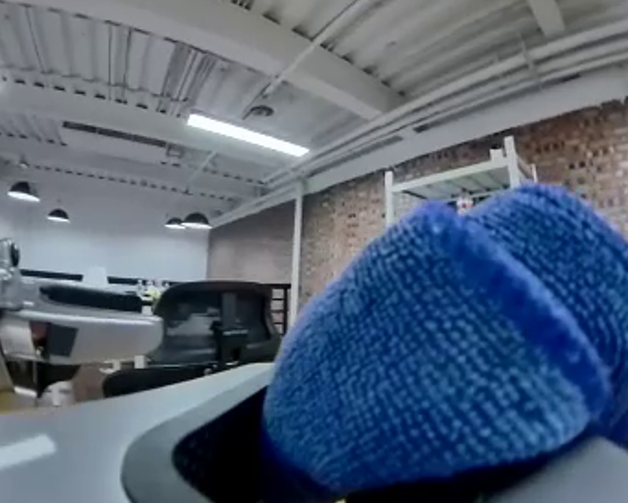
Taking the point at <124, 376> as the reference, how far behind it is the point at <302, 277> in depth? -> I'd say 11.3 ft.
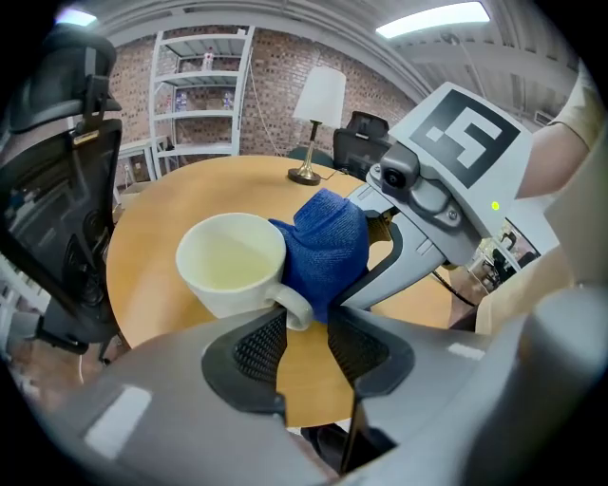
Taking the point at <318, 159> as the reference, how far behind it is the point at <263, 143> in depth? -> I'd say 2.5 ft.
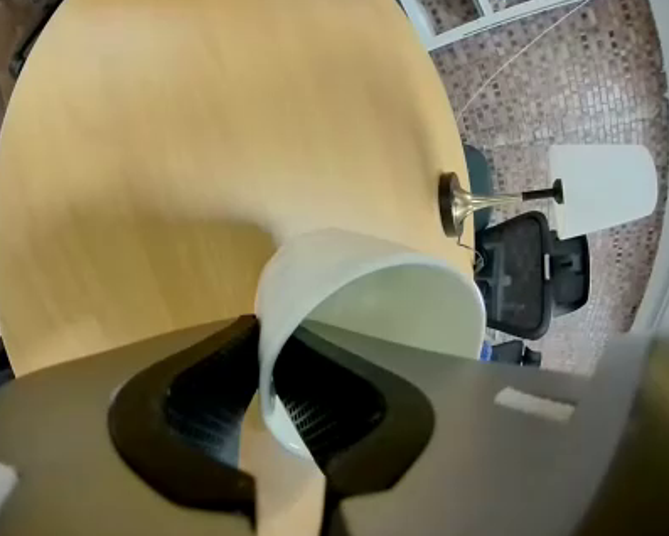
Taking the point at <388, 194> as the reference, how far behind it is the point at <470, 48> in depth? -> I'd say 3.8 ft.
